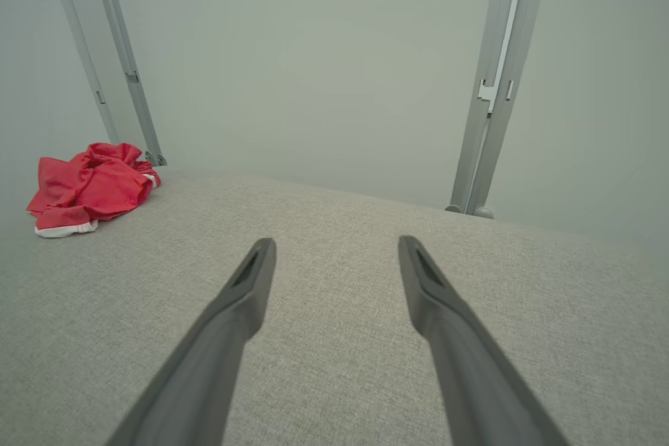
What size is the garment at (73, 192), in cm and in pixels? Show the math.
True size ≈ 20.5 cm
Opposite edges: (28, 204), (154, 171)
Size in pixels = √((154 − 28)² + (204 − 171)²) = 130 px
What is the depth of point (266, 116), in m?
0.817
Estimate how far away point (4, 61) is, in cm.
67.4
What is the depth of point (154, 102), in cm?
98.1
